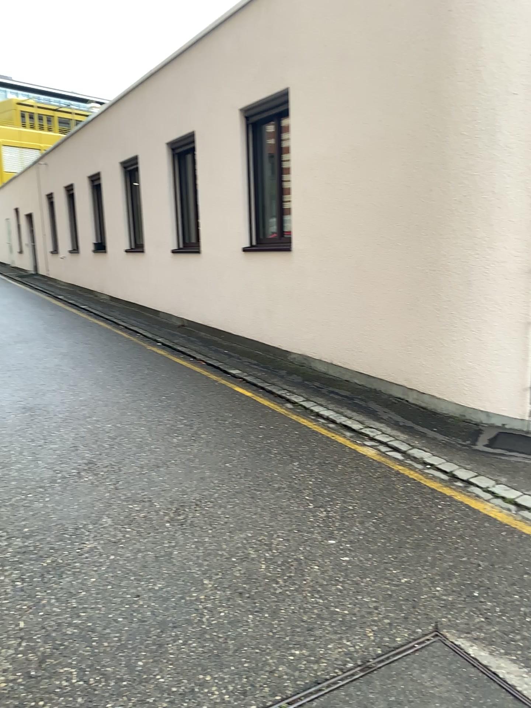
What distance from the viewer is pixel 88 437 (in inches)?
175

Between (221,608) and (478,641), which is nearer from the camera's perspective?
(478,641)

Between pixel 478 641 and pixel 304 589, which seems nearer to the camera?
pixel 478 641

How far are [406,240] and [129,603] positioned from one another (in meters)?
3.66

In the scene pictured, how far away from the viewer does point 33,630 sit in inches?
91.5

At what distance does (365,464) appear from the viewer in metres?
4.09

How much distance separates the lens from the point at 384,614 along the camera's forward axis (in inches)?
96.6

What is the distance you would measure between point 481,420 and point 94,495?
3040 mm

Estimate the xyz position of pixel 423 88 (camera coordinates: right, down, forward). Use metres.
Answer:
(1.28, -2.08, 4.74)

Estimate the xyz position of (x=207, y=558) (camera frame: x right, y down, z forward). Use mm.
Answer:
(-276, 1030, 2850)

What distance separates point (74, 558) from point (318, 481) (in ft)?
5.23

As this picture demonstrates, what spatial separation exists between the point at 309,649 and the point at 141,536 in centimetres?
116

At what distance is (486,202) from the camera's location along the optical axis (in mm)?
4508

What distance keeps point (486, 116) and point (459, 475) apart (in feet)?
8.73

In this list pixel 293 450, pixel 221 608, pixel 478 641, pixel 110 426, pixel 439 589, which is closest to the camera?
pixel 478 641

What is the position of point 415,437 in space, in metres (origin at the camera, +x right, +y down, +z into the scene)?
(1.17, 0.71, 4.58)

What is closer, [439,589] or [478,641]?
[478,641]

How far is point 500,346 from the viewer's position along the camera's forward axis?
181 inches

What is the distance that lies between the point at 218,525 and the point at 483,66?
12.4ft

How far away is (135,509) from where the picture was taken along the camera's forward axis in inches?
132

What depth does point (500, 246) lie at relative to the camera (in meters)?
4.50

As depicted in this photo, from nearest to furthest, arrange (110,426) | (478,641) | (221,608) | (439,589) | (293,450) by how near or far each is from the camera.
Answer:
(478,641), (221,608), (439,589), (293,450), (110,426)

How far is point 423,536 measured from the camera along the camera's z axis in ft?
10.2
